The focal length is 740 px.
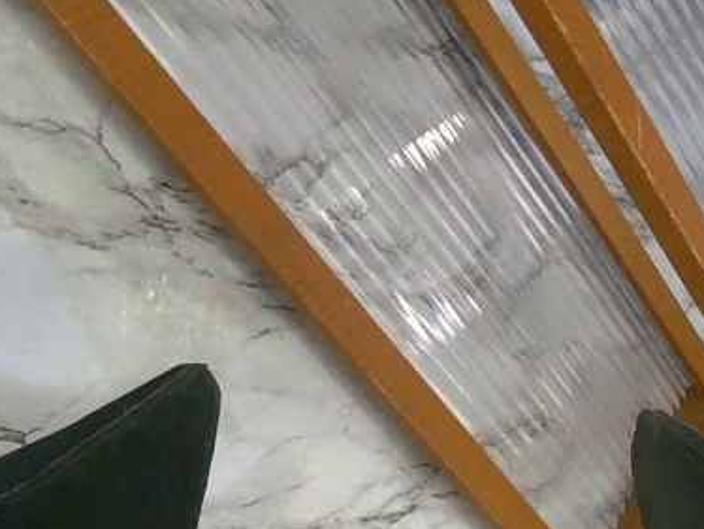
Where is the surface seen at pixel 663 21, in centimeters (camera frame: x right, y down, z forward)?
(10.4, -8.1, 24.1)

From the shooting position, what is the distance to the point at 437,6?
0.389 m

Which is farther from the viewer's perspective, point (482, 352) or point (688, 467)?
point (482, 352)

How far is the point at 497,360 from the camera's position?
0.372 metres

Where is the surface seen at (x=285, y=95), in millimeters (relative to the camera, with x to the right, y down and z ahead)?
(-28, -72, 333)

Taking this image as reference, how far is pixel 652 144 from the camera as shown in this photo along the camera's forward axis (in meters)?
0.210

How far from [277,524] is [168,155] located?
0.491ft

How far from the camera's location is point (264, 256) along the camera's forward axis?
0.291 m

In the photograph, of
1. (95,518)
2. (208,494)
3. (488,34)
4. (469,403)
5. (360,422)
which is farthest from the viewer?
(488,34)

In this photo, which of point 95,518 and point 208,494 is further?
point 208,494

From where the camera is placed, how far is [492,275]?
1.242 feet

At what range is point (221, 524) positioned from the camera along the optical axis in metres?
0.286

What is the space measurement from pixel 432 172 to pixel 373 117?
0.040 m

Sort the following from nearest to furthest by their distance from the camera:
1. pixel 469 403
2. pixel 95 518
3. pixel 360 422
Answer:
pixel 95 518 < pixel 360 422 < pixel 469 403

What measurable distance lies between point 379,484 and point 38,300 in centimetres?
15.7

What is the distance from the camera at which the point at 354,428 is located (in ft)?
1.059

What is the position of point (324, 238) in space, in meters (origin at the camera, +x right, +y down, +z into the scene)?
(-0.011, -0.011, 0.332)

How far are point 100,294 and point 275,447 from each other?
0.294ft

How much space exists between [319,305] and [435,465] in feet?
0.342

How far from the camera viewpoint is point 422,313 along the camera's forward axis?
35.2cm

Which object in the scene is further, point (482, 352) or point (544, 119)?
point (544, 119)

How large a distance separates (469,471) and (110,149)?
0.199 meters

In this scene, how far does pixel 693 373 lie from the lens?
0.433 metres
